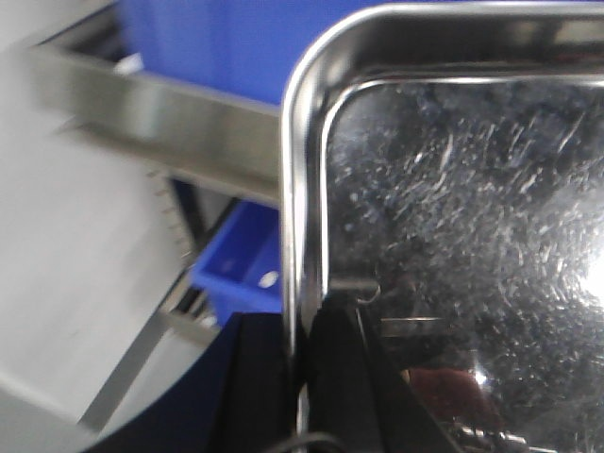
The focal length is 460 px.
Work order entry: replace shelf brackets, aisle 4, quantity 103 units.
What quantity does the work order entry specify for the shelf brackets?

103 units

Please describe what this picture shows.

A close view of a shiny, scuffed metal surface with a raised, rounded rim, with dark gripper parts at the bottom and blurred blue objects and metal framing in the background.

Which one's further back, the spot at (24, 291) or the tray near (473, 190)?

the spot at (24, 291)

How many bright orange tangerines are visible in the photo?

None

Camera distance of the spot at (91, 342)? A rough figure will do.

93 centimetres

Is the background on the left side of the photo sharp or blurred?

Blurred

